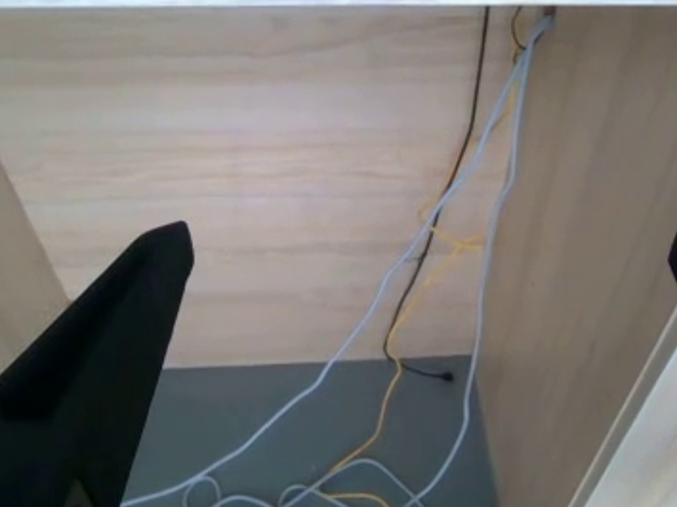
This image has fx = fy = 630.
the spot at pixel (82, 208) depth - 918 mm
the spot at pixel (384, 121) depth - 811 mm
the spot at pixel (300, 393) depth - 1108 mm
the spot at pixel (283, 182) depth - 882 mm
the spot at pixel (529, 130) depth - 749 mm
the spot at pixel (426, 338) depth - 1105 mm
